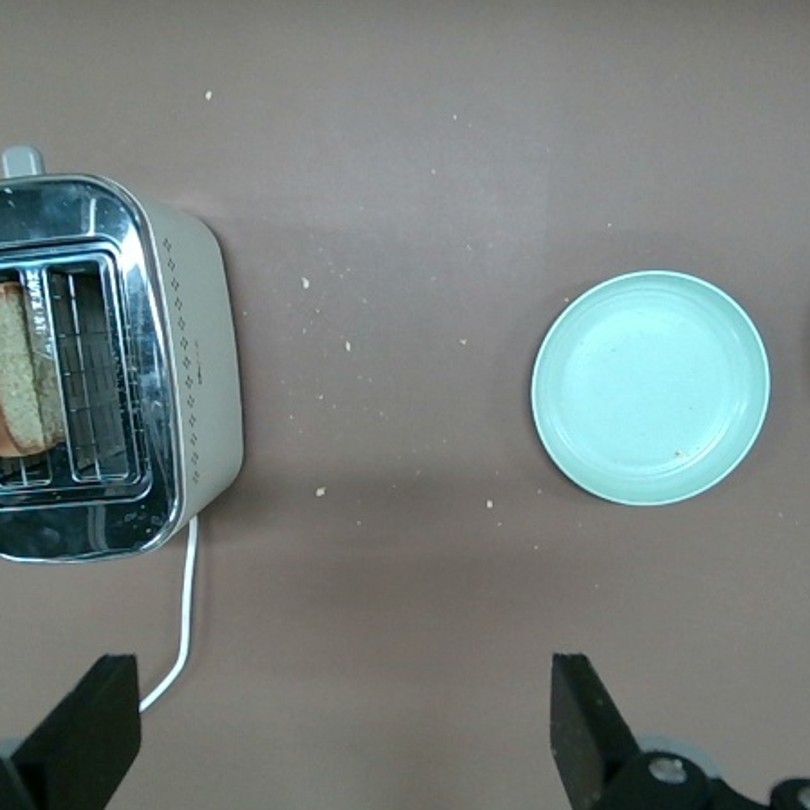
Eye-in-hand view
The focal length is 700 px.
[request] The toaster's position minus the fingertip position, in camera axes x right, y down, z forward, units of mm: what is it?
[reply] (-157, -144, 265)
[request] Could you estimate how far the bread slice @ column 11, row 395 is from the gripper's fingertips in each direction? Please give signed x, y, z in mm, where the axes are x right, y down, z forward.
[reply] (-213, -67, 245)
